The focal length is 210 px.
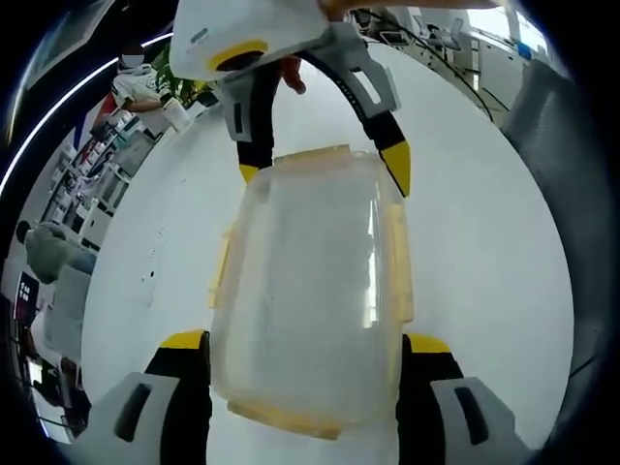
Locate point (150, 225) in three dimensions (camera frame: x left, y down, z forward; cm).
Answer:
(33.5, -3.2, 34.6)

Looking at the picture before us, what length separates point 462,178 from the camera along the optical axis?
0.17 metres

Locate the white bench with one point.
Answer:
[484,252]

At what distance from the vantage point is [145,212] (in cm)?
39.0

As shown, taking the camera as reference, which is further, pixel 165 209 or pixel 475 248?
pixel 165 209

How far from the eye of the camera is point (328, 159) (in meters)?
0.14

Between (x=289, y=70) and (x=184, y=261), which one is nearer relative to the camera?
(x=289, y=70)

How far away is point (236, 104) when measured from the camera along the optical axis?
0.12 metres

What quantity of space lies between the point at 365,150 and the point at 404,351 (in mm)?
227

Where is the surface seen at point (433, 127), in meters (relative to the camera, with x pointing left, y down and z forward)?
(-0.180, -0.160, 0.217)

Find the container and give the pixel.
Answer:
[306,292]

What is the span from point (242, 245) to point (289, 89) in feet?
1.61

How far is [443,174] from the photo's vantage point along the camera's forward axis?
181 millimetres

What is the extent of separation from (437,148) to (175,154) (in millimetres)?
654

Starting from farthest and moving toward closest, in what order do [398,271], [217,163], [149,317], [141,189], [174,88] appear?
[141,189], [174,88], [217,163], [149,317], [398,271]

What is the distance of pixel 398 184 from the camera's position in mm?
134

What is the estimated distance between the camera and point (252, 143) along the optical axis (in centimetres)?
14.6

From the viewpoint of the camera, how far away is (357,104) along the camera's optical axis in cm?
10.4

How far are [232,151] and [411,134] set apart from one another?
12.08 inches
